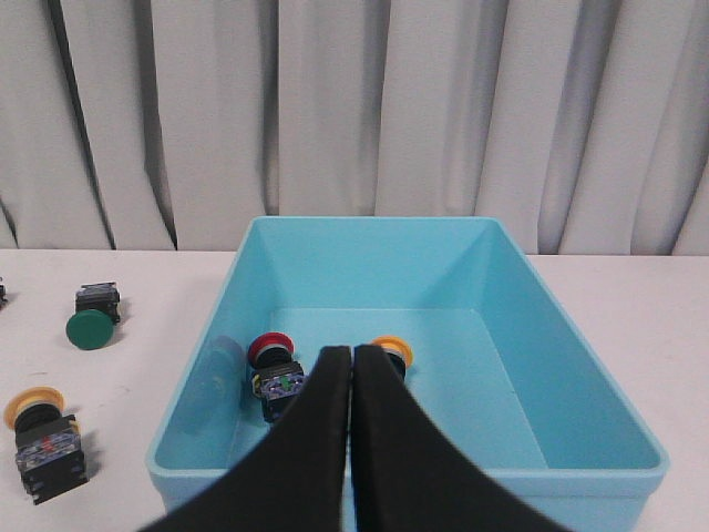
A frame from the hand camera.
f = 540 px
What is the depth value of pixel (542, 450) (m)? 0.386
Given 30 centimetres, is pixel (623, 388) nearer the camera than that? No
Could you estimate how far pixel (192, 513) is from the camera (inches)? 2.3
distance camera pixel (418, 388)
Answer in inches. 17.8
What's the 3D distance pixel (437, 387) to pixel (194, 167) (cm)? 37.3
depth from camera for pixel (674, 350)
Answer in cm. 52.5
